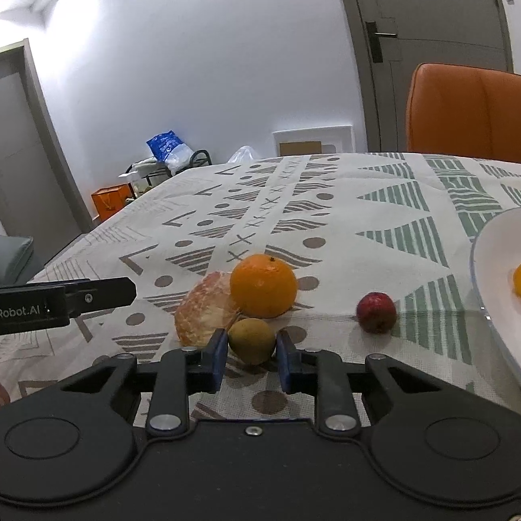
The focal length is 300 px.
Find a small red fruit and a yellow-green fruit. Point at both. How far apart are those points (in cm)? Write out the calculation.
Small red fruit: at (375, 310), depth ≈ 15.3 cm
Yellow-green fruit: at (250, 337), depth ≈ 13.7 cm
Gap in the image plane ≈ 6.9 cm
Depth gap = 15.3 − 13.7 = 1.6 cm
Total distance = √(gap in the image plane² + depth gap²) = √(6.9² + 1.6²) = 7.1 cm
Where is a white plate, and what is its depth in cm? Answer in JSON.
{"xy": [506, 243], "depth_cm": 14.9}
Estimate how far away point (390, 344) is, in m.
0.150
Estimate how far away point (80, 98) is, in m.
1.891
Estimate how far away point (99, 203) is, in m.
2.339
